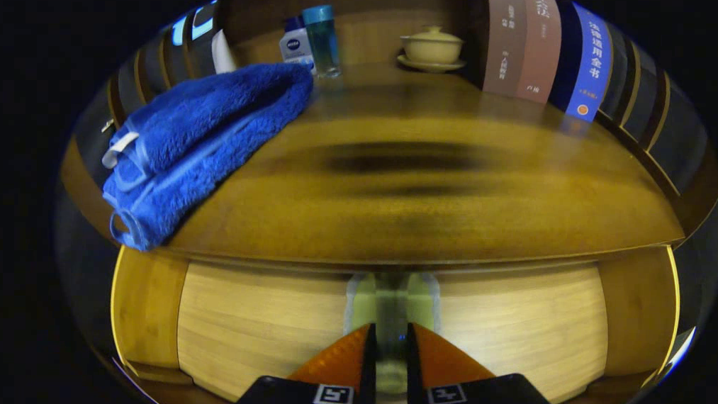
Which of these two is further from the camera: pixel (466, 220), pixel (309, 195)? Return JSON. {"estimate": "pixel (309, 195)"}
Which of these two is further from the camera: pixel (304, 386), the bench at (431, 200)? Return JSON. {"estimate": "bench at (431, 200)"}
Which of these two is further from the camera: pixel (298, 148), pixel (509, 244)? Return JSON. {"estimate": "pixel (298, 148)"}
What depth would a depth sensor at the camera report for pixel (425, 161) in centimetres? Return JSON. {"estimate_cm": 11.7}
